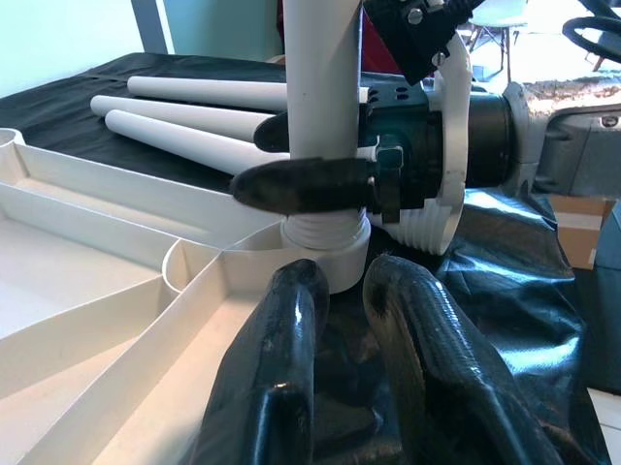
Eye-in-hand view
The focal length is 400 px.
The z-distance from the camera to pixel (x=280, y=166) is 18 cm.
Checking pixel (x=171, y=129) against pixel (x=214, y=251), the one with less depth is pixel (x=214, y=251).
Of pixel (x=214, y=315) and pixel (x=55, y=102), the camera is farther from pixel (x=55, y=102).
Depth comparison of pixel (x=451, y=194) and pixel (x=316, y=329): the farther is pixel (x=451, y=194).
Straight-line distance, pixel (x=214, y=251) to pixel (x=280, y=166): 7 cm.
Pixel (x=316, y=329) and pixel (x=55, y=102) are 58 cm apart.
